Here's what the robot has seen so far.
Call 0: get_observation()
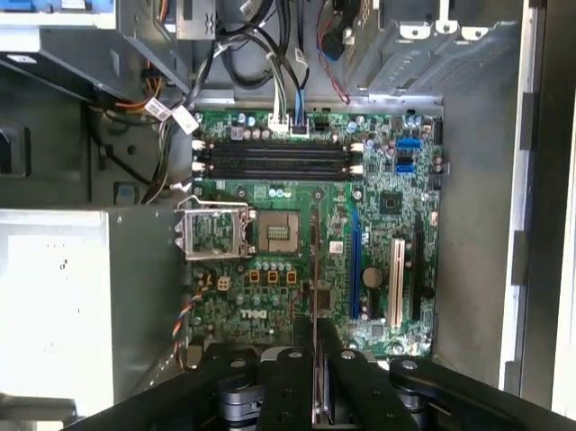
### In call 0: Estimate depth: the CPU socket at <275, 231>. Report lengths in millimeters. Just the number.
356

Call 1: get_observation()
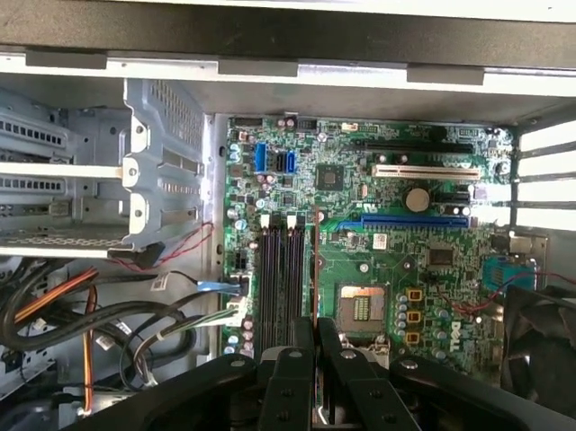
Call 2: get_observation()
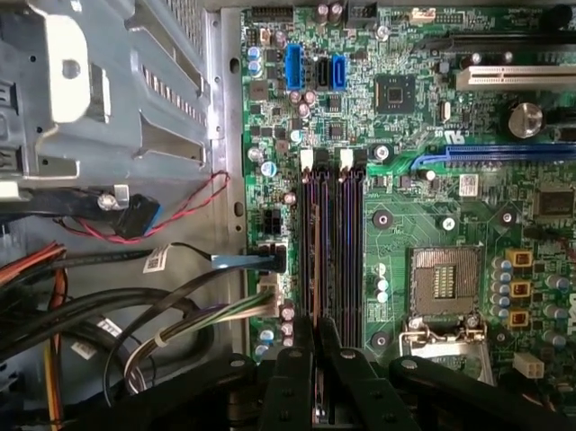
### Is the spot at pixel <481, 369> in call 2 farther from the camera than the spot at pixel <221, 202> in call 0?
No.

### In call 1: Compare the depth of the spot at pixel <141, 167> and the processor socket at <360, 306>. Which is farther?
processor socket at <360, 306>

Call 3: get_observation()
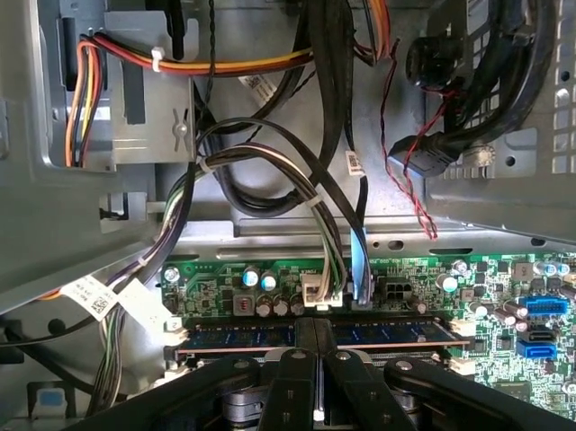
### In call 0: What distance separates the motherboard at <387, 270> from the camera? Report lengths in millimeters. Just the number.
359

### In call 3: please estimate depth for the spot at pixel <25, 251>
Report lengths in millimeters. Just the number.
93

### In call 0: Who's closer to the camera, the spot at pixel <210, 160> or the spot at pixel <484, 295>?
spot at pixel <484, 295>

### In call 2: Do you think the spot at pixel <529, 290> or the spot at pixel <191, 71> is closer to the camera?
spot at pixel <191, 71>

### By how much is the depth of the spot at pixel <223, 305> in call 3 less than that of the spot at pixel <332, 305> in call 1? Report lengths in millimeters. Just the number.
110

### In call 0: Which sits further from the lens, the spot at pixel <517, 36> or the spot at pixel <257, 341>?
spot at pixel <257, 341>

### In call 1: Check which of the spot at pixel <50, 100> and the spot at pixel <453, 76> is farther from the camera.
spot at pixel <50, 100>

